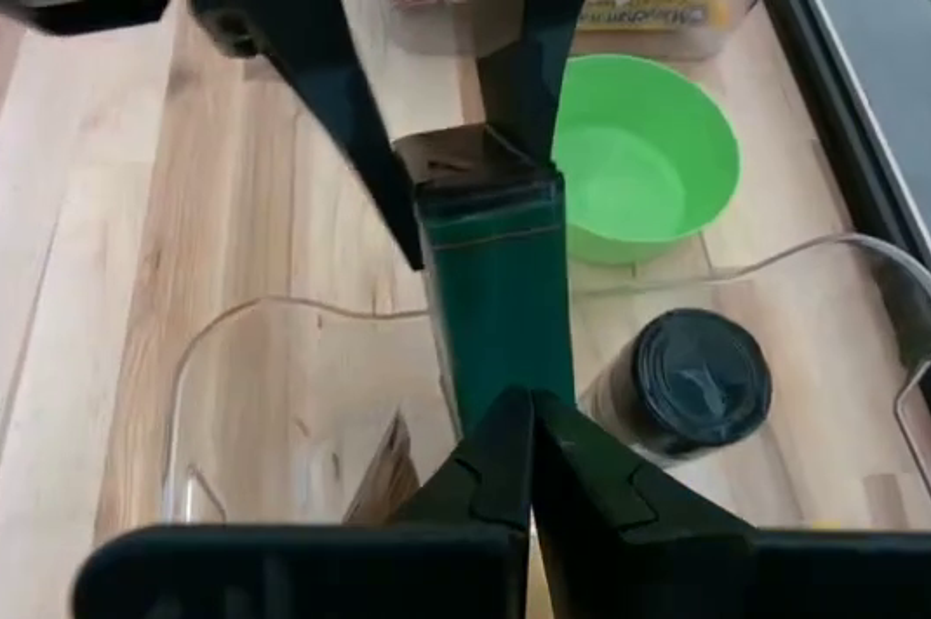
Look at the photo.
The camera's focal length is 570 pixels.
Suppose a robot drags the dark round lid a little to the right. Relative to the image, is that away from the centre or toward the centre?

away from the centre

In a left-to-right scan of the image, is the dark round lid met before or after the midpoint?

after

